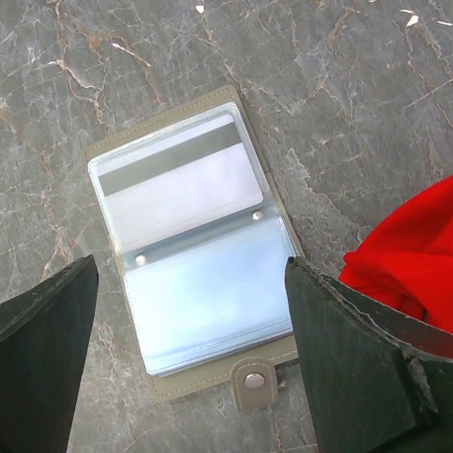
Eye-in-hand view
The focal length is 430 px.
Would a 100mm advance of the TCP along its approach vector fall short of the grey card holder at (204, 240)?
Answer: No
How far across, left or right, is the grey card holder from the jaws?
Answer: Right 7mm
